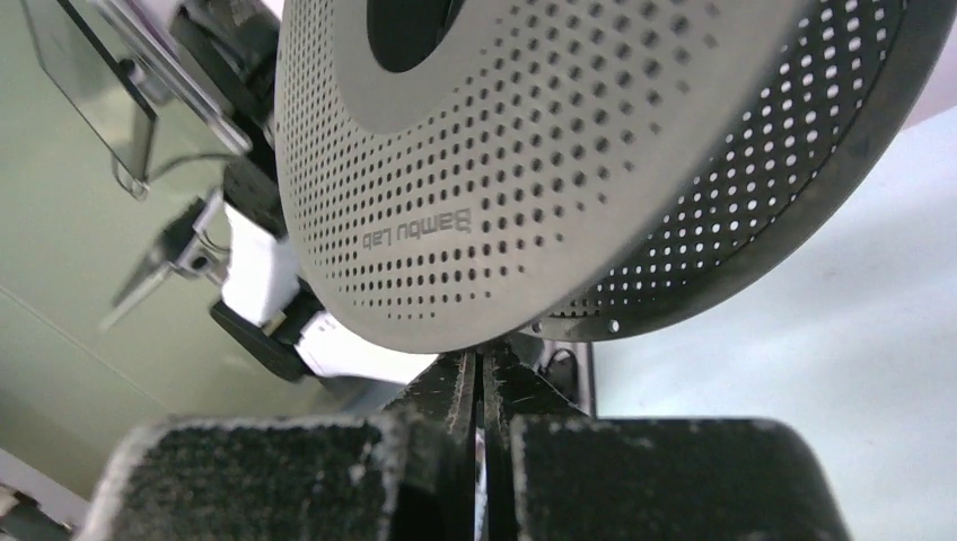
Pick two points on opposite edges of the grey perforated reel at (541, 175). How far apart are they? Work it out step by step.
Actual size ≈ 18.0 cm
Edges: (280, 175), (861, 175)
Size in pixels = 861 − 280 = 581 px
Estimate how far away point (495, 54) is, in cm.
9.8
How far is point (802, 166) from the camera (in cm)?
12.3
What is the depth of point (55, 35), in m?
0.57
